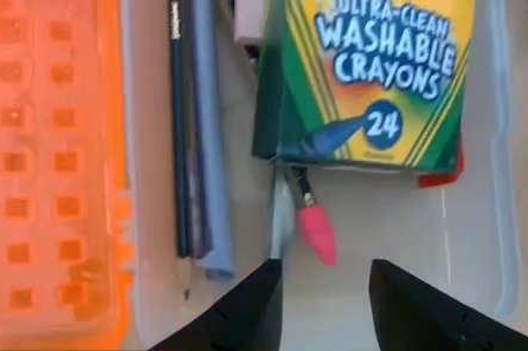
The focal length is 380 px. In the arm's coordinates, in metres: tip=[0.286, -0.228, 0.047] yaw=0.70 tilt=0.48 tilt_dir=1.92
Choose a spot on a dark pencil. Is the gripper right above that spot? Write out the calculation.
Dark pencil: at (176, 41)
Where the gripper would land: (290, 274)
Gap right in the picture ≈ -0.048 m
Gap up in the picture ≈ 0.090 m
Picture right, in the arm's axes = (cos(yaw), sin(yaw)) = (cos(0.70), sin(0.70)) = (0.765, 0.644)
Picture up, in the arm's axes = (-sin(yaw), cos(yaw)) = (-0.644, 0.765)
Move = gap right · picture right + gap up · picture up = -0.048 · (0.765, 0.644) + 0.090 · (-0.644, 0.765) = (-0.095, 0.038) m
New position = tip + move = (0.286, -0.228) + (-0.095, 0.038) = (0.191, -0.190) m
Length of the move = √((-0.095)² + 0.038²) = 0.102 m
Lined up (within 0.02 m)? 0.102 ≥ 0.02, so no
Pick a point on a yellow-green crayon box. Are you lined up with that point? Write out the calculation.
Yellow-green crayon box: at (364, 60)
Where the gripper would land: (290, 274)
Gap right in the picture ≈ 0.017 m
Gap up in the picture ≈ 0.075 m
Picture right, in the arm's axes = (cos(yaw), sin(yaw)) = (cos(0.70), sin(0.70)) = (0.765, 0.644)
Picture up, in the arm's axes = (-sin(yaw), cos(yaw)) = (-0.644, 0.765)
Move = gap right · picture right + gap up · picture up = 0.017 · (0.765, 0.644) + 0.075 · (-0.644, 0.765) = (-0.035, 0.068) m
New position = tip + move = (0.286, -0.228) + (-0.035, 0.068) = (0.251, -0.160) m
Length of the move = √((-0.035)² + 0.068²) = 0.076 m
Lined up (within 0.02 m)? 0.076 ≥ 0.02, so no
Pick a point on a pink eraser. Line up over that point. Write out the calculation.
Pink eraser: at (311, 214)
Where the gripper would land: (290, 274)
Gap right in the picture ≈ 0.005 m
Gap up in the picture ≈ 0.025 m
Picture right, in the arm's axes = (cos(yaw), sin(yaw)) = (cos(0.70), sin(0.70)) = (0.765, 0.644)
Picture up, in the arm's axes = (-sin(yaw), cos(yaw)) = (-0.644, 0.765)
Move = gap right · picture right + gap up · picture up = 0.005 · (0.765, 0.644) + 0.025 · (-0.644, 0.765) = (-0.012, 0.022) m
New position = tip + move = (0.286, -0.228) + (-0.012, 0.022) = (0.274, -0.206) m
Length of the move = √((-0.012)² + 0.022²) = 0.025 m
Lined up already (within 0.02 m)? 0.025 ≥ 0.02, so no
